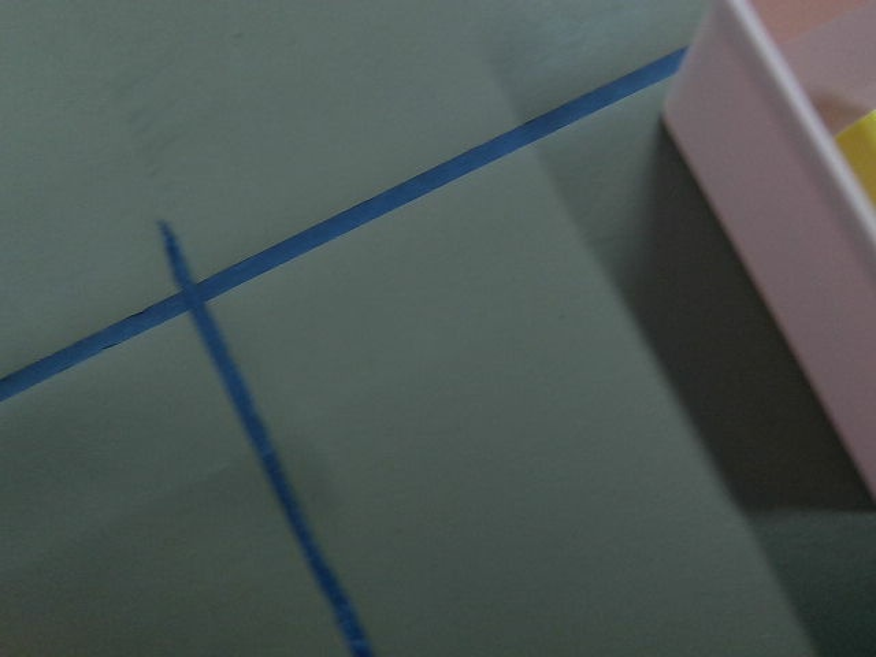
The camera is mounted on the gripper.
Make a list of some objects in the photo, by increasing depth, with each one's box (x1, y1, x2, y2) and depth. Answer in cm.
pink plastic box: [665, 0, 876, 497]; 22.1 cm
yellow object: [835, 111, 876, 204]; 28.4 cm

